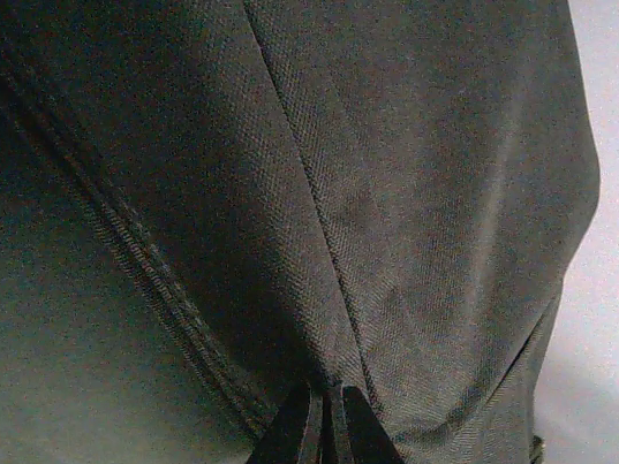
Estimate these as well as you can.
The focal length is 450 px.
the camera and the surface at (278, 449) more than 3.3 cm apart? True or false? True.
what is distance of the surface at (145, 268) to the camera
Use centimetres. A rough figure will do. 9 cm.
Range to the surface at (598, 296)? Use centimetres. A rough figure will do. Approximately 64 cm.
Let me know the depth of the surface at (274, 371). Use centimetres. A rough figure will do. Close to 10 cm.
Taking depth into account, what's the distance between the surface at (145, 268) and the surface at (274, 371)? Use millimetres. Somewhere around 35 mm.
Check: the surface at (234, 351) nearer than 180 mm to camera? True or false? True.
